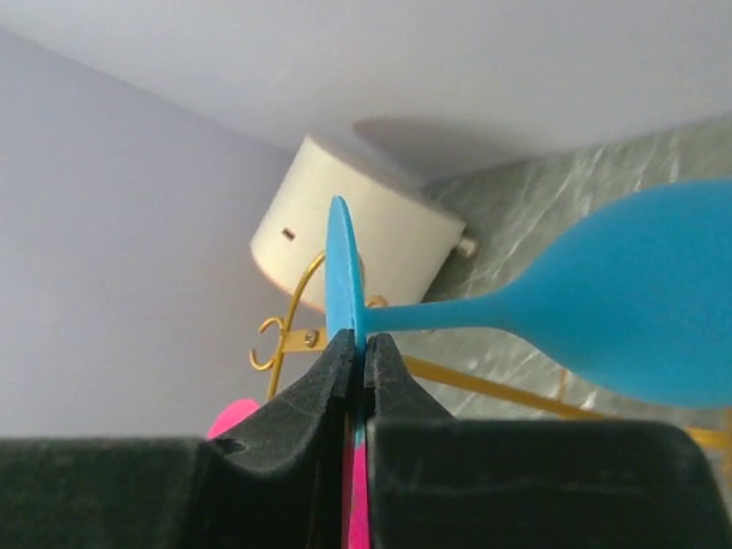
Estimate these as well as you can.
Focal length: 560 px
Let me know the depth of the point at (285,439).
[1] 0.078 meters
[2] 0.049 meters
1
Please give distance of the point at (27,240) from the point at (578,124).
[1] 0.724 meters
[2] 1.171 meters
[3] 1.892 meters
1
Judging from the image, how far is the point at (195,124) from the point at (79,352)?
[1] 0.982 meters
[2] 0.378 meters
[3] 0.609 meters
[4] 1.584 meters
2
How far is the point at (285,439) to the point at (157,491)?
[1] 0.025 meters
[2] 0.007 meters
[3] 0.013 meters
[4] 0.047 meters
4
Compute the depth of the point at (578,124) in camera coordinates.
[1] 0.594 meters
[2] 0.219 meters
[3] 0.133 meters
[4] 0.361 meters
1
